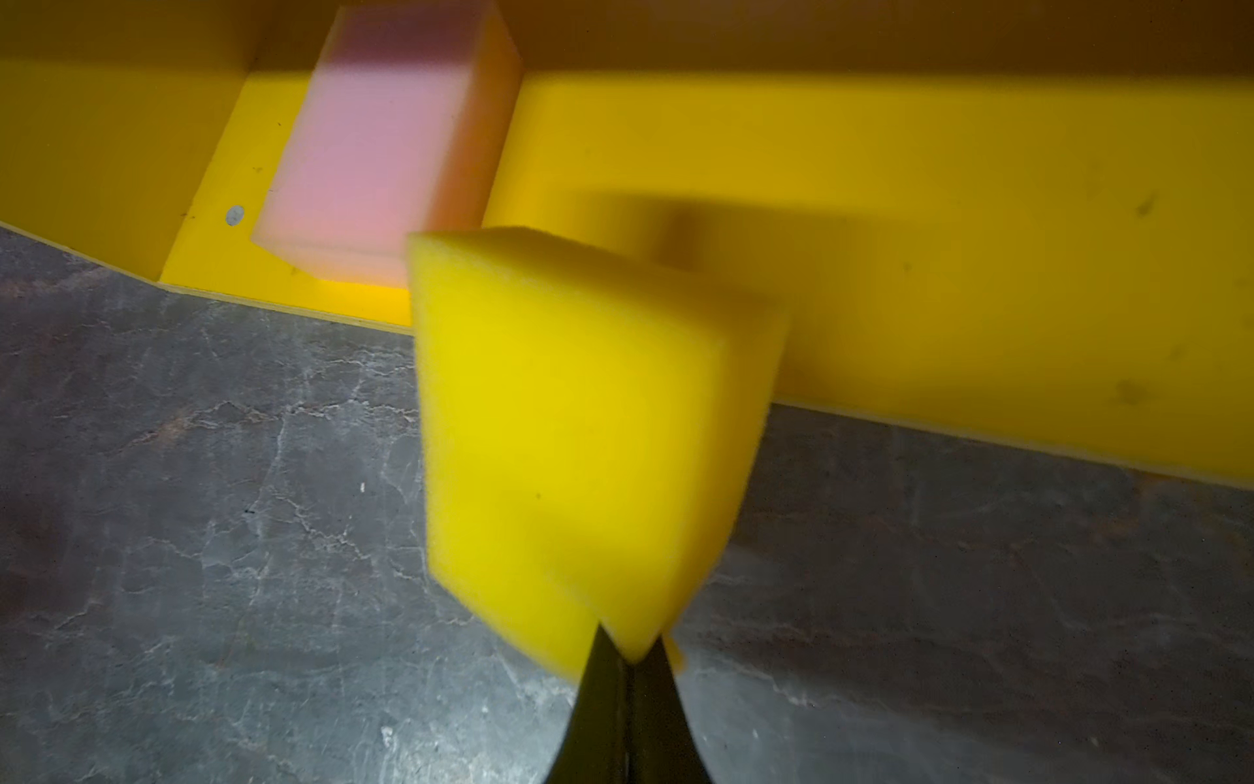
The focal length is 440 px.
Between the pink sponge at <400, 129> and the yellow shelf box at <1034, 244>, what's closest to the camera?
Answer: yellow shelf box
